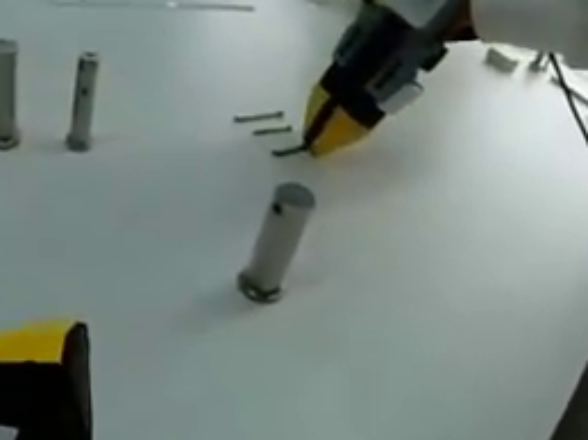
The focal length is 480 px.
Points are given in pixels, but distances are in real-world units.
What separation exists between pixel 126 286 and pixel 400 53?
23.8cm

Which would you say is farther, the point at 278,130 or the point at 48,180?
the point at 278,130

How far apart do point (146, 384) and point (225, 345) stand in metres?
0.045

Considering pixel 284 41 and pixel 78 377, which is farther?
pixel 284 41

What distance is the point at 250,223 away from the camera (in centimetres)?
29.5

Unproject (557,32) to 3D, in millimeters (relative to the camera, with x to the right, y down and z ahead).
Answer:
(184, -125, 278)

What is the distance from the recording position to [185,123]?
0.353m

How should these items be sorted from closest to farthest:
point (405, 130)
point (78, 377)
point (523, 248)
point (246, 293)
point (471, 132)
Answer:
point (78, 377) < point (246, 293) < point (523, 248) < point (405, 130) < point (471, 132)

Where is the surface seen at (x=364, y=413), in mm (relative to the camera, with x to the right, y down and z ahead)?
(31, 94, 215)

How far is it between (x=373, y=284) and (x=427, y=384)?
0.073m

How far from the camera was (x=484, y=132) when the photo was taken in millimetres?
544

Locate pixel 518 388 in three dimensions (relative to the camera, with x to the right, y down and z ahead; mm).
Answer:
(126, 105, 248)

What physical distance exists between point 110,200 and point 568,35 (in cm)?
32.1

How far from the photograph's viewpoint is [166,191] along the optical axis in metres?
0.291

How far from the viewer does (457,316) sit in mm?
285

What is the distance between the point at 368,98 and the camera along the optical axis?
0.337 meters

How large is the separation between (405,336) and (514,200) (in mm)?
237

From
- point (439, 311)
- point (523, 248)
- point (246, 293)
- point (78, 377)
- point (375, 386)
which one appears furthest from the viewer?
point (523, 248)

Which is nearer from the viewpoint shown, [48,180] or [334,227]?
[48,180]

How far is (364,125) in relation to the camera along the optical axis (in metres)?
0.347

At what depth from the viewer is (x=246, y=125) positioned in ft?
1.248

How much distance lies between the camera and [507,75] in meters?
0.836

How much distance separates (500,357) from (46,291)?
25.1cm
